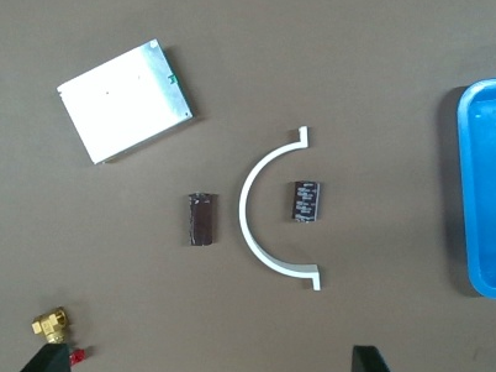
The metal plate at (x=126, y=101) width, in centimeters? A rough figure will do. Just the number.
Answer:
13
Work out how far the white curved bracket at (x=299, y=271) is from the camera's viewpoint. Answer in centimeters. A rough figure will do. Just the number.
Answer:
59
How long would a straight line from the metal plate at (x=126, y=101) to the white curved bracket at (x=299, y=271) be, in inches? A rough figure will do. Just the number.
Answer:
11
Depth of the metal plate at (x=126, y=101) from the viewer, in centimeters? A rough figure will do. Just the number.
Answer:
55
